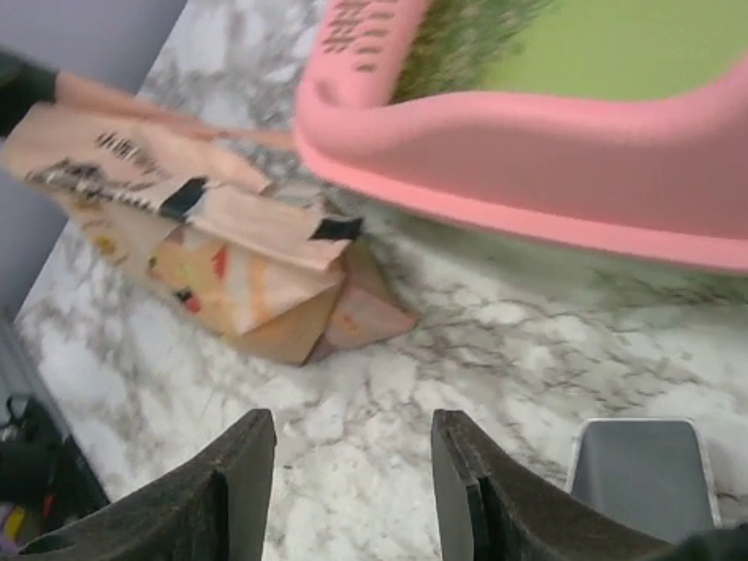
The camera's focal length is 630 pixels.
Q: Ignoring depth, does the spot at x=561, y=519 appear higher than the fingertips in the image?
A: no
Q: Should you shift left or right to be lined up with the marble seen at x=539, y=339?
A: right
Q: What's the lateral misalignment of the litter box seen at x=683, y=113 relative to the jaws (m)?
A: 0.106 right
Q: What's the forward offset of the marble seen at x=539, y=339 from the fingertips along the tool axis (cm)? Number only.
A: 15.2
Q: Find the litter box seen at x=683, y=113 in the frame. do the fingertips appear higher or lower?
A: lower
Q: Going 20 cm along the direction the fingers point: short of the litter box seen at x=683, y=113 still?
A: no
